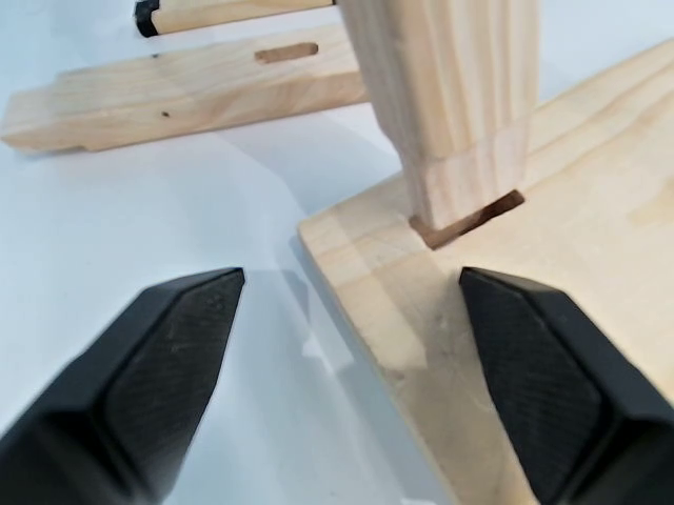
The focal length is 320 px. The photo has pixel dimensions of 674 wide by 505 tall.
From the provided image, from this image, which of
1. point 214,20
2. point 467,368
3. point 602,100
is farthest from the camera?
point 214,20

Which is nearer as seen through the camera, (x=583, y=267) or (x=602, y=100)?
(x=583, y=267)

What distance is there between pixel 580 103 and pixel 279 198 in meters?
0.12

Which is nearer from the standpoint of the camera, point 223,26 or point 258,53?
point 258,53

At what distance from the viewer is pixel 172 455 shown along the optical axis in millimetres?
66

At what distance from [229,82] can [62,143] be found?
0.08m

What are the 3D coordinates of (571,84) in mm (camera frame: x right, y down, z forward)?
(106, -85, 148)

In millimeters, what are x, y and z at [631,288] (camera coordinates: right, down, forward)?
(85, 6, 94)

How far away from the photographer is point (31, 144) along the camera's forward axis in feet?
0.47

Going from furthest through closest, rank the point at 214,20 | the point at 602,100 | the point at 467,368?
the point at 214,20 → the point at 602,100 → the point at 467,368

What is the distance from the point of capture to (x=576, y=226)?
103 mm

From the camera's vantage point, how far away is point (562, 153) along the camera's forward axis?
11.5 cm

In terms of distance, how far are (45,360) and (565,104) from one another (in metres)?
0.21

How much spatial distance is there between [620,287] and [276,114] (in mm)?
149

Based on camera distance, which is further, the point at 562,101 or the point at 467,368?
the point at 562,101

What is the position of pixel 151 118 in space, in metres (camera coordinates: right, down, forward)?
(-0.085, -0.066, 0.142)

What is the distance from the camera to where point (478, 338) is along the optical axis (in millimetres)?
86

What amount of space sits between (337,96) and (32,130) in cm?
13.6

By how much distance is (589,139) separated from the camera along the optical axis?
117 millimetres

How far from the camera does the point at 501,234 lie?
0.10 metres

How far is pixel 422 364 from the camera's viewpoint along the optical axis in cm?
8.7

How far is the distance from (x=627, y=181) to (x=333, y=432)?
12.8 centimetres

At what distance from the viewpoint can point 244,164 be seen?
0.14m
